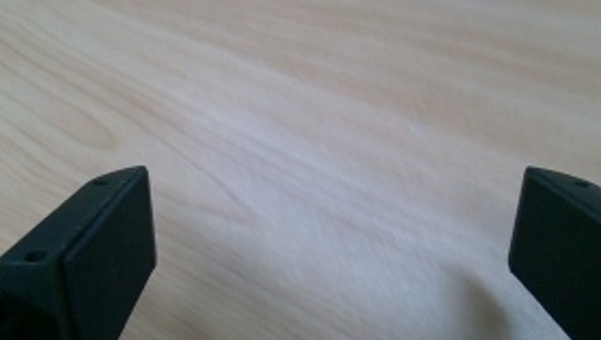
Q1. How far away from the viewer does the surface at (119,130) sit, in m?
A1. approximately 0.138 metres

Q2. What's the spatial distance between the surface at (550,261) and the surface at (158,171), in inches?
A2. approximately 3.8 inches

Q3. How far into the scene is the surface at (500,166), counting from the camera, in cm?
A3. approximately 12.8 centimetres

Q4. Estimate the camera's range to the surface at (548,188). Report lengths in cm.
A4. approximately 8.4 centimetres

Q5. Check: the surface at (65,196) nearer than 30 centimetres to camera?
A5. yes

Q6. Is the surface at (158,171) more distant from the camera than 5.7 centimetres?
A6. yes

